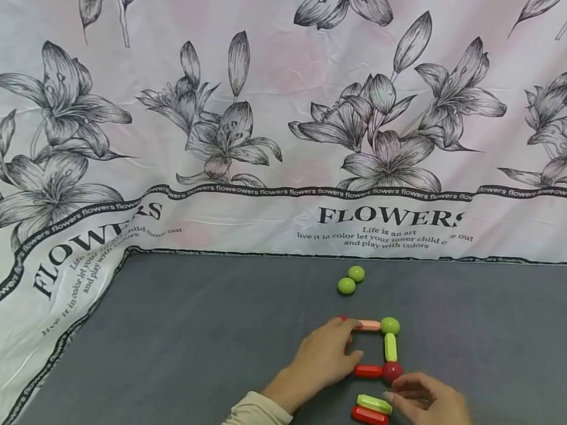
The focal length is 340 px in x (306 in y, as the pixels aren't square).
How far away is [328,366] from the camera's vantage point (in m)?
0.450

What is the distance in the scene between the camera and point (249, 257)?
778 mm

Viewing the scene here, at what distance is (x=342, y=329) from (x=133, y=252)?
539mm

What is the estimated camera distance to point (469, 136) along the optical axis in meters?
0.536

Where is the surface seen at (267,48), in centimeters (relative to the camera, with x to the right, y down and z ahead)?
(-2.1, -25.5, 48.6)

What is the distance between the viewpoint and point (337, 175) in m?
0.621

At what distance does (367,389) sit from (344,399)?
0.132 ft

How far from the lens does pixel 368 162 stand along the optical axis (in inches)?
22.96

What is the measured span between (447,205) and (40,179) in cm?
68.0

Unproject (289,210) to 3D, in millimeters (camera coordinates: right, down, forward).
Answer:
(13, -4, 684)

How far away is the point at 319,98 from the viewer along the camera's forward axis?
52.3 centimetres

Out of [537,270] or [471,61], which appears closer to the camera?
[471,61]

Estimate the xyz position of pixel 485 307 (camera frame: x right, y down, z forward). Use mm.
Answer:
(390, 203, 625)

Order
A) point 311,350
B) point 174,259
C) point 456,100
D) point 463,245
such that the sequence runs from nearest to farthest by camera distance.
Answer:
point 311,350
point 456,100
point 463,245
point 174,259

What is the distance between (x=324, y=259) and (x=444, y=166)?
334 millimetres

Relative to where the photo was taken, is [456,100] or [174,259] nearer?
[456,100]

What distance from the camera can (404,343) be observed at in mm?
589

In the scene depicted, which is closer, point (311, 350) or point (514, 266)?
point (311, 350)

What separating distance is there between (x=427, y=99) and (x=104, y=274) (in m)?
0.699

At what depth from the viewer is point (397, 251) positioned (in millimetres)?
725

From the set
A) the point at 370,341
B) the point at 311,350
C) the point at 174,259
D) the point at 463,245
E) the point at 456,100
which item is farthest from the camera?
the point at 174,259

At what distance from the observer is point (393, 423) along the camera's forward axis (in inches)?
18.72

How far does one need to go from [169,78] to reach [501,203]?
0.634 metres
